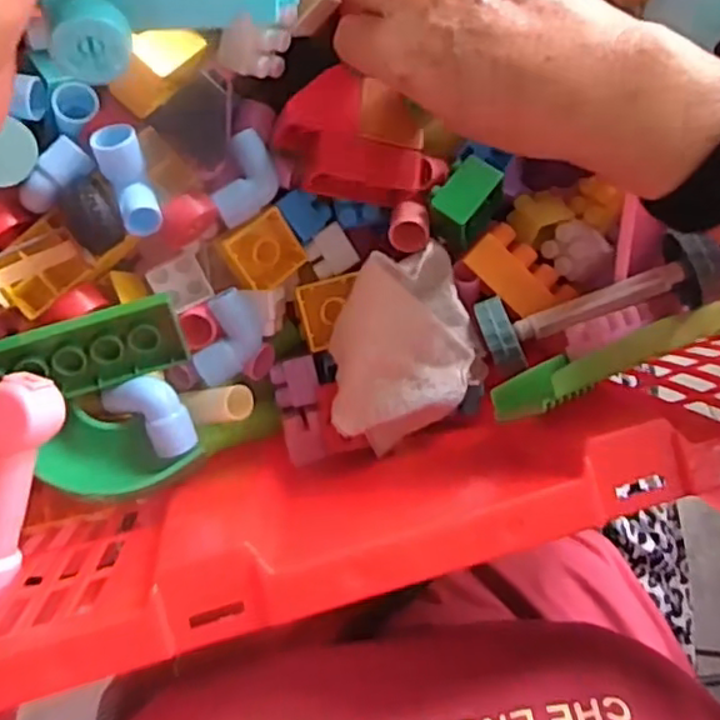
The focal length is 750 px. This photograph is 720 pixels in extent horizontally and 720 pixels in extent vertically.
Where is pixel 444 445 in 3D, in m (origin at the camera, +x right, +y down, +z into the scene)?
(0.039, 0.039, 0.345)

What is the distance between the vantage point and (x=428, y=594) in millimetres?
411

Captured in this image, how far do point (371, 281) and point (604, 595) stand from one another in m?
0.249

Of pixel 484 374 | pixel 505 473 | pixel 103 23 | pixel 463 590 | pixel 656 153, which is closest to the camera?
pixel 103 23

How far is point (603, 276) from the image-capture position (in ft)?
1.204

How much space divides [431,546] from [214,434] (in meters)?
0.142

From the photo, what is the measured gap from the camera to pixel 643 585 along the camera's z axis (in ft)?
1.573

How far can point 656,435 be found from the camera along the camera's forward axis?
0.265m

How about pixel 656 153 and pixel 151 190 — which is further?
pixel 151 190

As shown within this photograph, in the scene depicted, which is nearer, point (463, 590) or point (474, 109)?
point (474, 109)

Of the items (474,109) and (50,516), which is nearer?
(474,109)

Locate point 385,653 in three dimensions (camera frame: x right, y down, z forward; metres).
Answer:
(0.012, 0.129, 0.340)

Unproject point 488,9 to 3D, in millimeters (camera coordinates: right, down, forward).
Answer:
(45, -123, 254)

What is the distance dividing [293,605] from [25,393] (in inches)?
5.18

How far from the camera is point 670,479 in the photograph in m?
0.266

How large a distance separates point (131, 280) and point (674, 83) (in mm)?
236

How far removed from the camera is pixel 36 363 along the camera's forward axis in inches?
12.40

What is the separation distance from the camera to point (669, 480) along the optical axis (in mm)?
267

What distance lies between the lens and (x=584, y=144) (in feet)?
0.833

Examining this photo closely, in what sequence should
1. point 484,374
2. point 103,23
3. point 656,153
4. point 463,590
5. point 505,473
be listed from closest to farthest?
point 103,23 → point 656,153 → point 505,473 → point 484,374 → point 463,590

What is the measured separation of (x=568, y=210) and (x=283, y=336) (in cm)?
15.8

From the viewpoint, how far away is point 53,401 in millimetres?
299

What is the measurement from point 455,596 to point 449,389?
0.447 feet
